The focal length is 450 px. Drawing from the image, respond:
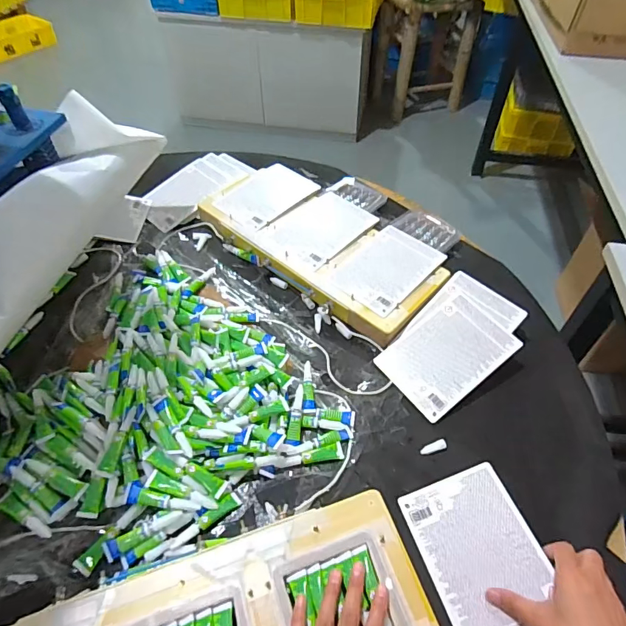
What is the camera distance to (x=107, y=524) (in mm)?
482

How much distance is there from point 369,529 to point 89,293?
0.54 m

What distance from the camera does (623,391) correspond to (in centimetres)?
137.6

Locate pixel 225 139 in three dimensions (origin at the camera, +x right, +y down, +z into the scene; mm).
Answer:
(-513, -1018, 2605)

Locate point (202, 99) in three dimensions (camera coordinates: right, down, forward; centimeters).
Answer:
(-61.0, -118.6, 246.3)

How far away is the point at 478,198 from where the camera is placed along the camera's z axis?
2.26 metres

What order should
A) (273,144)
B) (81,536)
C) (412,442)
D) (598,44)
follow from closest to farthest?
(81,536) < (412,442) < (598,44) < (273,144)

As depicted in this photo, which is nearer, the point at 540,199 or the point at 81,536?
the point at 81,536

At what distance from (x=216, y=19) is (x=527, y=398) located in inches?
91.04

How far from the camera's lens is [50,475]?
50.3 centimetres

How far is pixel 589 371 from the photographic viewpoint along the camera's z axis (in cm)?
148.8

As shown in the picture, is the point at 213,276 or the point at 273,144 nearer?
the point at 213,276

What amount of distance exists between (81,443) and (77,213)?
287 mm

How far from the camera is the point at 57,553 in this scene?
46.9 cm

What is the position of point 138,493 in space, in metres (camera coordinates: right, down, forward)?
(-0.191, 0.198, 0.490)

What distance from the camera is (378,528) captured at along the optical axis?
45.5 centimetres

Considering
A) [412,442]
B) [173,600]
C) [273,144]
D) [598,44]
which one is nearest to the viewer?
[173,600]

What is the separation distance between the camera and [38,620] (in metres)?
0.40

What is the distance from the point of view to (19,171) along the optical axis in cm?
58.7

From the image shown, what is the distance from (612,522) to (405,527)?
0.23 m

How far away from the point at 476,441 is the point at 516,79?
2.21 metres

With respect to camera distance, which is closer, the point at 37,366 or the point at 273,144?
the point at 37,366

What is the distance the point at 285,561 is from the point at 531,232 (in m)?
2.01
